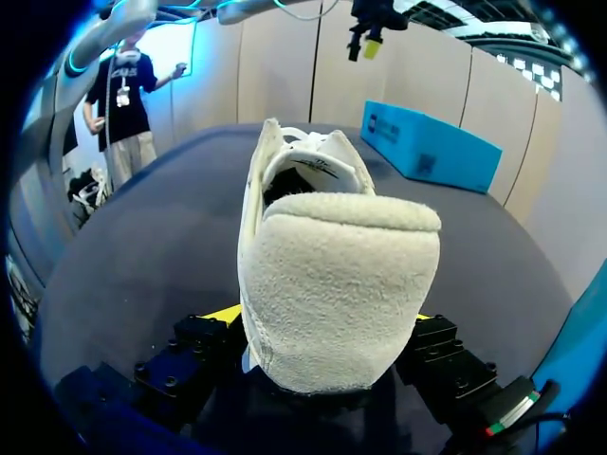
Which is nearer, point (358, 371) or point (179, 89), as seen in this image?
point (358, 371)

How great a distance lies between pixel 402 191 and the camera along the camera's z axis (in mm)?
320

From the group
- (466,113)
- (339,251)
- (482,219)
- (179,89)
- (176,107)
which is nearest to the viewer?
(339,251)

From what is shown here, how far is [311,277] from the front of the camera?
0.180 ft

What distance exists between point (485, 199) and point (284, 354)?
56.1 cm

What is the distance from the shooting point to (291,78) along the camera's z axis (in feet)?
4.072

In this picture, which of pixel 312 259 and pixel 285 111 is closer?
pixel 312 259

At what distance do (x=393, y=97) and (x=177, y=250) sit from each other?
1.922 m

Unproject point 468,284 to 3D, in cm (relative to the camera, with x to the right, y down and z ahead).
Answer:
(16.6, 5.7, 16.8)

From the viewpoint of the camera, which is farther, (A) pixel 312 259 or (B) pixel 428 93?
(B) pixel 428 93

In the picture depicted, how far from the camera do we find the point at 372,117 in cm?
51.6

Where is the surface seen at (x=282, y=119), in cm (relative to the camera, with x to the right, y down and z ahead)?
(-29.6, -96.5, 149.0)

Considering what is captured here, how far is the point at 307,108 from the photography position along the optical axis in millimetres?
1378

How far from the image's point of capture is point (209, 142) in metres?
0.500

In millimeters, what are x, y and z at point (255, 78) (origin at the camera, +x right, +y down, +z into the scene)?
(-539, -1365, 1307)

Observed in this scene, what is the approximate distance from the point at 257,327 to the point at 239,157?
1.329 feet

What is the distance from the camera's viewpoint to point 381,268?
0.176ft

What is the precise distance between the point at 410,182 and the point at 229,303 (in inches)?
14.69

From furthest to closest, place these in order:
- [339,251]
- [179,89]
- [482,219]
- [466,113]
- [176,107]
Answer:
[466,113] > [176,107] > [179,89] > [482,219] > [339,251]

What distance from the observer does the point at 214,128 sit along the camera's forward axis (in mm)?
691

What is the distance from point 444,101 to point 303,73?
1307 mm

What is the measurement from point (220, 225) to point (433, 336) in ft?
0.730

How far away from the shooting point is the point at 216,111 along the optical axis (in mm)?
1480
